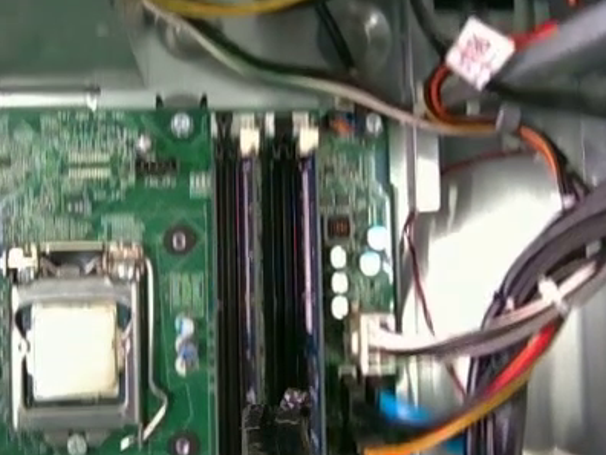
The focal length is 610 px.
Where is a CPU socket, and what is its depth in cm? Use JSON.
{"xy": [77, 330], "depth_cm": 21.5}
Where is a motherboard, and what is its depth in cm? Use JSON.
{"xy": [19, 307], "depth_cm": 21.5}
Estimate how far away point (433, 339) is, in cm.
18.9
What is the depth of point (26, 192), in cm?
22.3
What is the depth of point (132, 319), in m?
0.217
